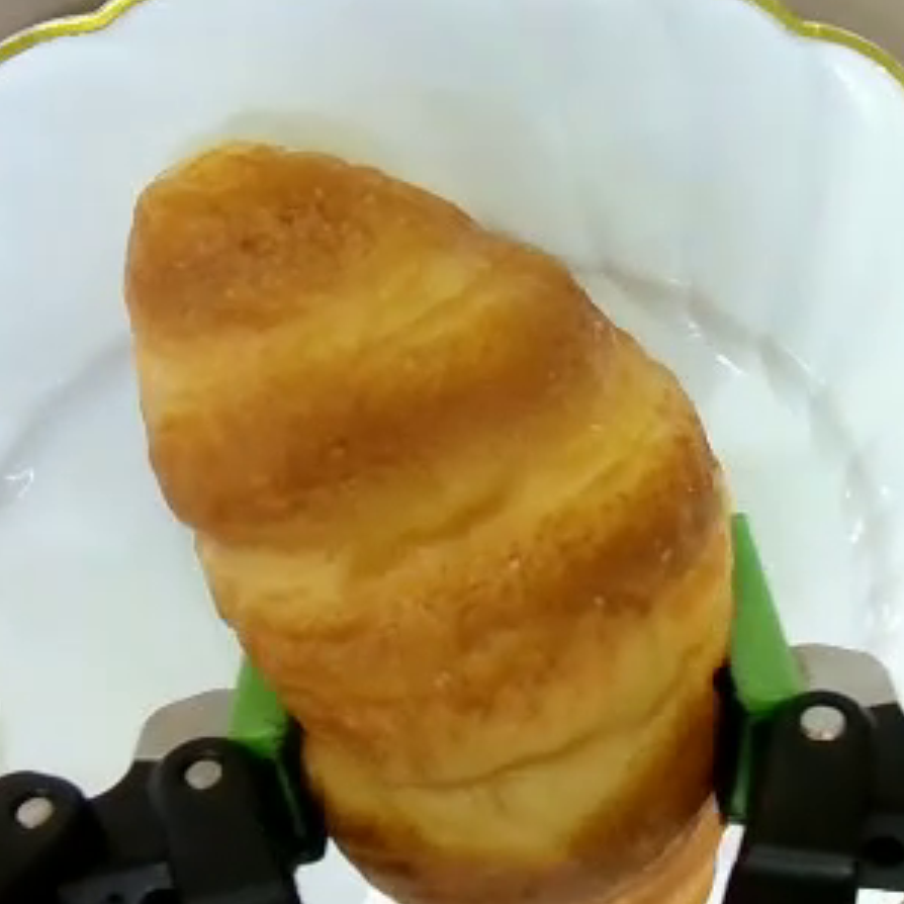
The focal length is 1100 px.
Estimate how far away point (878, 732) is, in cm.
10.3
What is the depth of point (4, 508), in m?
0.136
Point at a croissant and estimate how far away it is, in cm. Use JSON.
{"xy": [453, 492], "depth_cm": 10.3}
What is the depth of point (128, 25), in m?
0.110
